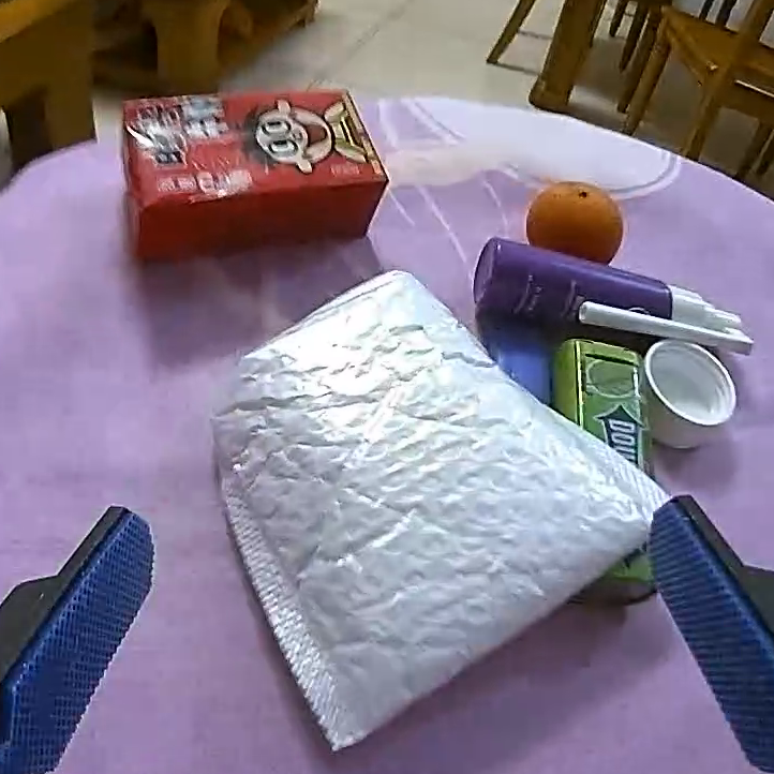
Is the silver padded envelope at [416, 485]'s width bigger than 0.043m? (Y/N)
Y

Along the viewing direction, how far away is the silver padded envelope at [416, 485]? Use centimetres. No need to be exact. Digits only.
15

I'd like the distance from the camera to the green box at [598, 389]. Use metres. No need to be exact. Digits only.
0.19

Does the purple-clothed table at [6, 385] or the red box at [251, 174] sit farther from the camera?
red box

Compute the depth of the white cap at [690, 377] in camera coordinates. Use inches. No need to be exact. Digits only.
8

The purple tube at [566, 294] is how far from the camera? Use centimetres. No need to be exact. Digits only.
21

